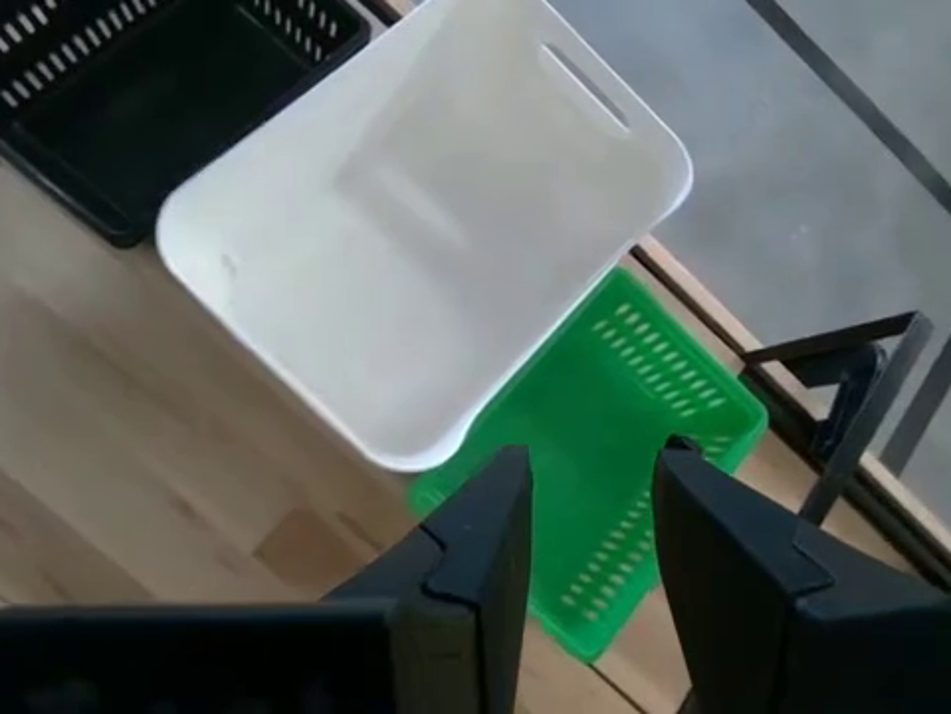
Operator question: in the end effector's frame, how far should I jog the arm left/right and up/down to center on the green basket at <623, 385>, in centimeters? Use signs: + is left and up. (-3.9, -8.9)
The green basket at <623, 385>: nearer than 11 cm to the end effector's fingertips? no
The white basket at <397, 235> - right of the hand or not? no
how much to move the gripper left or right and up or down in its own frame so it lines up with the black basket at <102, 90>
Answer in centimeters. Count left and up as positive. (+24.9, +7.1)
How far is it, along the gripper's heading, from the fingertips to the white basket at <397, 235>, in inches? 9.6
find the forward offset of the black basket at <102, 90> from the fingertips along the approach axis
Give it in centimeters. 28.2
